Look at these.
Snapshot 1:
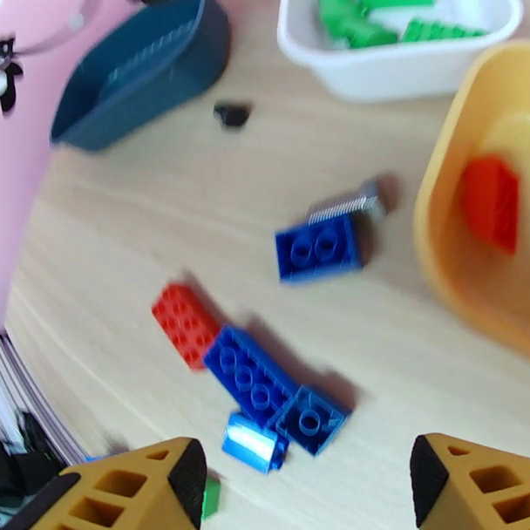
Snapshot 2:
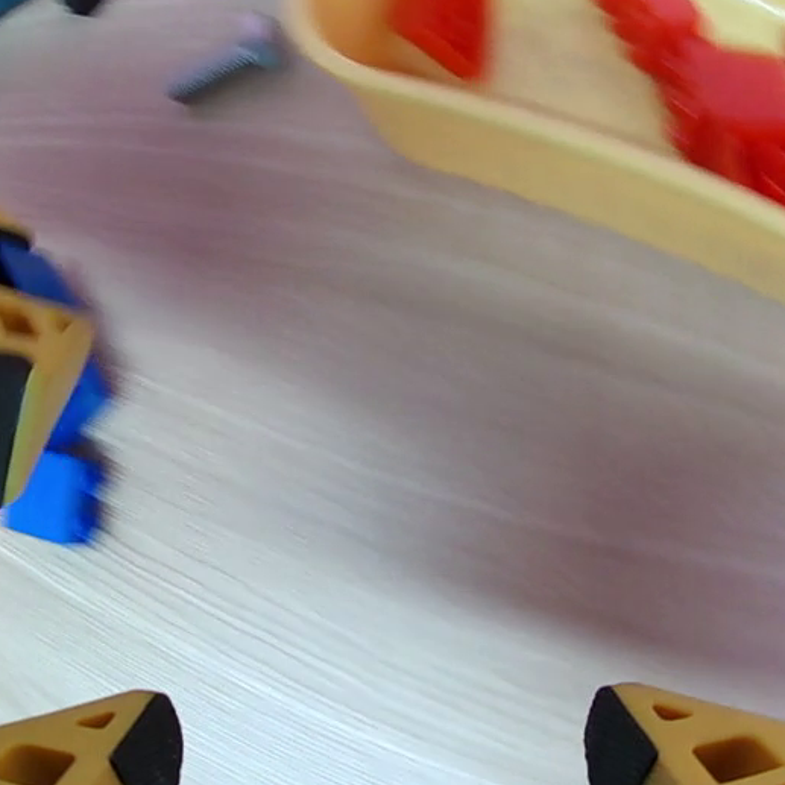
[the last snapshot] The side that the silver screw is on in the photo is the left.
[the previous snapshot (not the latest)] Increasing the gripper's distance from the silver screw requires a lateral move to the left.
